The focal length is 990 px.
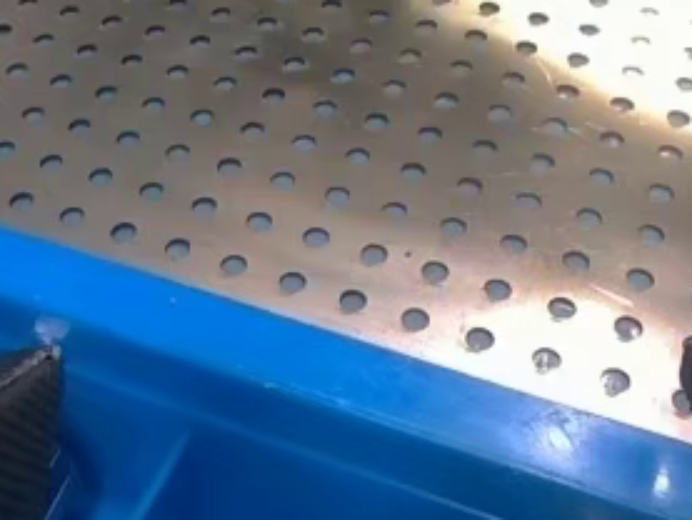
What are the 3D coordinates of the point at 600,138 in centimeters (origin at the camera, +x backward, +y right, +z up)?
(-26.3, 6.6, 3.2)

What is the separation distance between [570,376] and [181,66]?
0.14 metres

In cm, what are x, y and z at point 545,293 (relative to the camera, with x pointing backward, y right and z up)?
(-22.8, 4.5, -0.8)

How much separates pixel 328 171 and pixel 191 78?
0.06m

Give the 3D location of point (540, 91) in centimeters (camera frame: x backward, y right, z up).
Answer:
(-27.6, 5.3, 4.6)

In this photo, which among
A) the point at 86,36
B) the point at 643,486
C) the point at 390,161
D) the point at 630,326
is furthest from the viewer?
the point at 86,36

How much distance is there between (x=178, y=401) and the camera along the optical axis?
0.15m

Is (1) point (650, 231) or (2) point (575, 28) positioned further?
(2) point (575, 28)

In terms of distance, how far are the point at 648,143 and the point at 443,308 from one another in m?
0.08

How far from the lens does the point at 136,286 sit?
0.15 meters

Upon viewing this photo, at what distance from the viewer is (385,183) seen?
0.25 m

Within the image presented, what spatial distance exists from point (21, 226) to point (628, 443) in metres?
0.17

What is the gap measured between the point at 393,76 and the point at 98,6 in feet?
0.32

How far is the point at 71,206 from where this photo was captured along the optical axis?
0.25 meters

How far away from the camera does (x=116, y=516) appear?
0.17 m

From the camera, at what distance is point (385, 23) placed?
29.5 cm

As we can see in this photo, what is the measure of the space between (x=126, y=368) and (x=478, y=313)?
99mm

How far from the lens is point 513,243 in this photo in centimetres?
23.9

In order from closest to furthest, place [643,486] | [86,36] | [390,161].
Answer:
[643,486] → [390,161] → [86,36]

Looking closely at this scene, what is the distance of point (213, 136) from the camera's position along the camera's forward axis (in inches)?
10.33

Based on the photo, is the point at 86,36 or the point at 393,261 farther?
the point at 86,36

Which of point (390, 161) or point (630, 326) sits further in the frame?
point (390, 161)

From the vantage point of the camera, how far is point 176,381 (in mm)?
145
